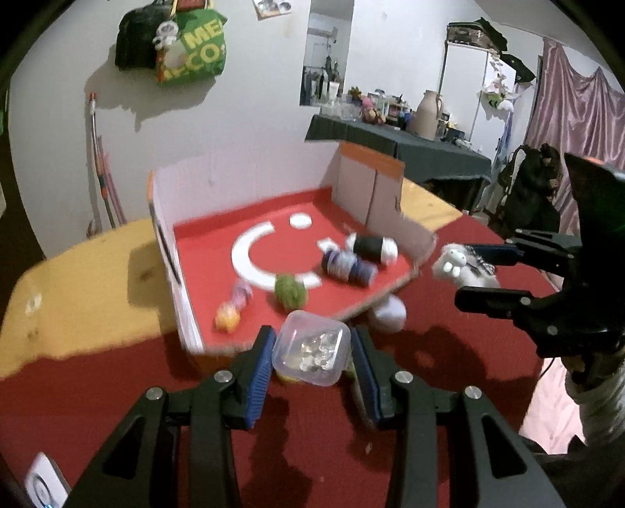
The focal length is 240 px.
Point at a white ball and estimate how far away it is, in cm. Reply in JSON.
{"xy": [387, 316], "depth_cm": 22.6}
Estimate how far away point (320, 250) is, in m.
0.305
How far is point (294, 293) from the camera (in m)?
0.215
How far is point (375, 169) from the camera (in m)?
0.305
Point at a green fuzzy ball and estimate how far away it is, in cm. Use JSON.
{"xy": [291, 295], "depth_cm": 21.5}
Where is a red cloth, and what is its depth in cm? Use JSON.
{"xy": [304, 454], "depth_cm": 13.9}
